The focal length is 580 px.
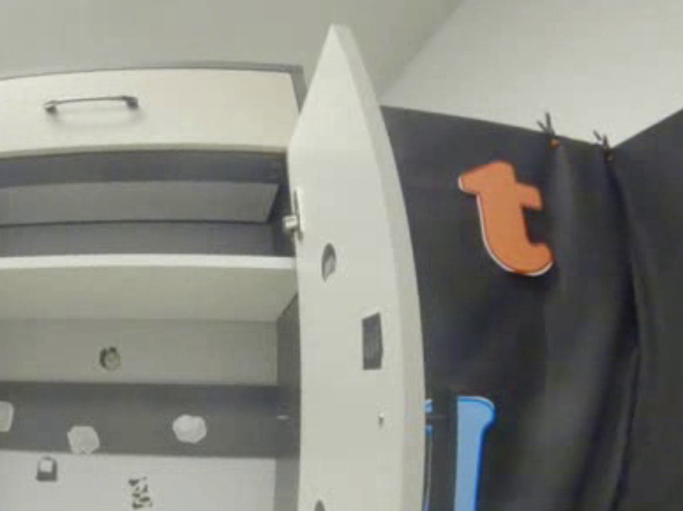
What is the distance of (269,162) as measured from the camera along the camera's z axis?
705 millimetres

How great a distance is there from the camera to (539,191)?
1257 millimetres

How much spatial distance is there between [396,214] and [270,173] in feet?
1.306

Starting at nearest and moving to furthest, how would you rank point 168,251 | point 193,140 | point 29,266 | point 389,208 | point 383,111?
point 389,208 < point 29,266 < point 193,140 < point 168,251 < point 383,111

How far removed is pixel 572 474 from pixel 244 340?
0.724 m

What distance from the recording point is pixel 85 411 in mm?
757

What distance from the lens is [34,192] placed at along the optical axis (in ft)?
2.363

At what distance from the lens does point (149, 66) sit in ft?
2.270

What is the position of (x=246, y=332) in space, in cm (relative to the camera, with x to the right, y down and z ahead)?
(-15.1, 13.8, 87.3)

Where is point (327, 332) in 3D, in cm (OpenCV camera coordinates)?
(-1.3, 7.5, 49.2)

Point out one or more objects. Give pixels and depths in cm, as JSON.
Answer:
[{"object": "cabinet", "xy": [105, 113], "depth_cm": 64.0}]

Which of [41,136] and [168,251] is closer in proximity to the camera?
[41,136]

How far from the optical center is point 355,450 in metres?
0.385

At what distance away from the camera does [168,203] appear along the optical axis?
81.5 centimetres

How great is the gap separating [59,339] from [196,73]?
50.9 centimetres

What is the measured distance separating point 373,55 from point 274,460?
8.717ft

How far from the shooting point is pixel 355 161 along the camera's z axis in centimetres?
42.3

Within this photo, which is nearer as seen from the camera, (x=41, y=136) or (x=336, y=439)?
(x=336, y=439)
